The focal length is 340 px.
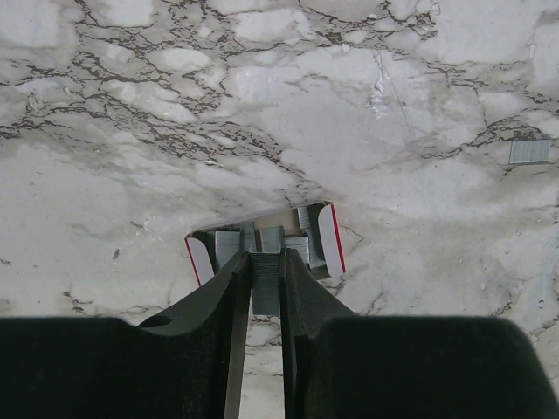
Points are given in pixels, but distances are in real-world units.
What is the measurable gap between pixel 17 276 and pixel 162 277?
0.242 feet

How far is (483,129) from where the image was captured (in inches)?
6.68

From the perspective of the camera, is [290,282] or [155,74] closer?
[290,282]

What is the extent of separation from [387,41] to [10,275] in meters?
0.218

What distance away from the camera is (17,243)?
0.556 feet

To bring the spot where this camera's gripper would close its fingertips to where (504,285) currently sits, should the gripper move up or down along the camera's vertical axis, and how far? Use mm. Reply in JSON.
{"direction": "down", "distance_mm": 23}

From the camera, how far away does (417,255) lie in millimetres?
187

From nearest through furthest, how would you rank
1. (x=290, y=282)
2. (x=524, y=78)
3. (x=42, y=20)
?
(x=290, y=282), (x=42, y=20), (x=524, y=78)

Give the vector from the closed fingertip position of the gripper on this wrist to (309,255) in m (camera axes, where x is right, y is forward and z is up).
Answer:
(0.021, 0.026, -0.003)

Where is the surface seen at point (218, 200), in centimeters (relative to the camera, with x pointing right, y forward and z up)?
(-3.2, 17.1, 0.7)

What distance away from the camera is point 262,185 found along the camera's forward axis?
17.0 cm

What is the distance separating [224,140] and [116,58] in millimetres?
58

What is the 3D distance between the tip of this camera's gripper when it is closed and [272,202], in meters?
0.034

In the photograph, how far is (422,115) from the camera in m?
0.166

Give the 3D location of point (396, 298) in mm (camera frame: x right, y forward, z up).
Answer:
(64, 193, -48)

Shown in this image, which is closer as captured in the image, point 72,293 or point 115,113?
point 115,113

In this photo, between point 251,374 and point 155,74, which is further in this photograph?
point 251,374

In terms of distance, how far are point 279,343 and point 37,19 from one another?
7.63 inches

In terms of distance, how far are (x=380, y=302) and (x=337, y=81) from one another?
121 mm

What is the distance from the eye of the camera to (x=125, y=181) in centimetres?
16.5

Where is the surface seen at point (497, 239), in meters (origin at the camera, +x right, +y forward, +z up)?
(0.119, 0.187, -0.014)

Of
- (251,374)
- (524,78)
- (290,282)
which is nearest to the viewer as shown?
(290,282)

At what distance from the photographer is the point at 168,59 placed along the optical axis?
0.496ft

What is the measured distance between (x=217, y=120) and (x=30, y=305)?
140 mm

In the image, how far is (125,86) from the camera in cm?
15.3

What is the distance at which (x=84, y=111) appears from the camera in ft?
0.508

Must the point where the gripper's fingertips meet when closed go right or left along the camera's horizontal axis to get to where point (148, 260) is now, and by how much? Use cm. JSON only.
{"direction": "left", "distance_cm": 6.3}
